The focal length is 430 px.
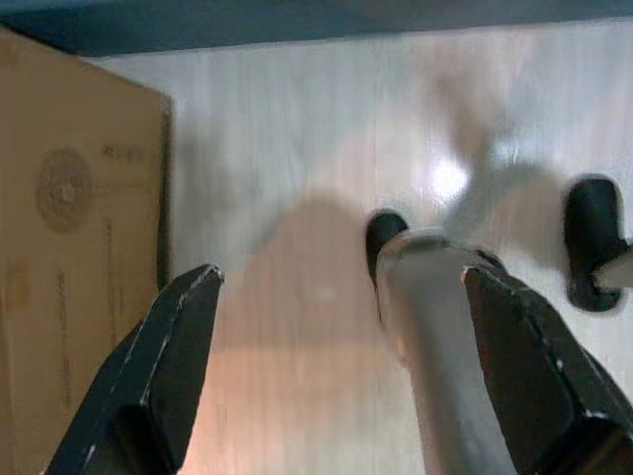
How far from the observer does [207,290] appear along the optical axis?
100mm

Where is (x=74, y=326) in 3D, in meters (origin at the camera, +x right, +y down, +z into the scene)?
(-0.245, 0.090, 0.426)

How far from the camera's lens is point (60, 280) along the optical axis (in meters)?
0.401

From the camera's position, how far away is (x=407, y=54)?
59.0cm

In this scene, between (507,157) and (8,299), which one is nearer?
(8,299)

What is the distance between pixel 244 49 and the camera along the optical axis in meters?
0.601

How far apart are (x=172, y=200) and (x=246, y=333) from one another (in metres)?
0.235

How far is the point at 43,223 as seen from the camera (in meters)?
0.373

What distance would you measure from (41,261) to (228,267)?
0.293 meters

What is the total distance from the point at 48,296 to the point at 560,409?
42.8 cm

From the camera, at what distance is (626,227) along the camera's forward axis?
593mm

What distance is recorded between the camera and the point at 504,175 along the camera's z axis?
598 mm

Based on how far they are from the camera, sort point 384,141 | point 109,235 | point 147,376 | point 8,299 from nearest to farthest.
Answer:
point 147,376 < point 8,299 < point 109,235 < point 384,141

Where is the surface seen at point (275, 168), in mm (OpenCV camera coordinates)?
(-61, -102, 625)

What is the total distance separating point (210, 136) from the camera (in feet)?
2.054

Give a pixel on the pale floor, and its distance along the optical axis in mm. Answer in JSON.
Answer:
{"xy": [311, 153], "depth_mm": 616}

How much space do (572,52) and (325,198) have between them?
1.267ft

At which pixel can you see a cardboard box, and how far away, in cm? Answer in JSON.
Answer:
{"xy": [60, 228], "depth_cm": 39.7}

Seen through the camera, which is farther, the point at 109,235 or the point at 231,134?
the point at 231,134
